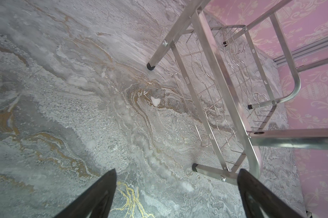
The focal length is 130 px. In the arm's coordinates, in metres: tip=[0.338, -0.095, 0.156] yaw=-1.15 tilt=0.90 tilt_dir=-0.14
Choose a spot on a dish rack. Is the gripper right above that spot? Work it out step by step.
Dish rack: at (299, 139)
Where the gripper would land: (130, 156)
Offset right in the image ~ 0.101 m
Offset up in the image ~ 0.024 m
Image right, in the arm's axes = (cos(yaw), sin(yaw)) = (cos(-1.15), sin(-1.15)) = (0.408, -0.913)
Image up, in the arm's axes = (-sin(yaw), cos(yaw)) = (0.913, 0.408)
Move = offset right * image right + offset up * image up = 0.101 * (0.408, -0.913) + 0.024 * (0.913, 0.408) = (0.063, -0.082) m
Target = tip + move = (0.338, -0.095) + (0.063, -0.082) = (0.401, -0.177) m
Distance to move = sqrt(0.063**2 + (-0.082)**2) = 0.103 m
Lined up (within 0.02 m)? 0.103 >= 0.02, so no
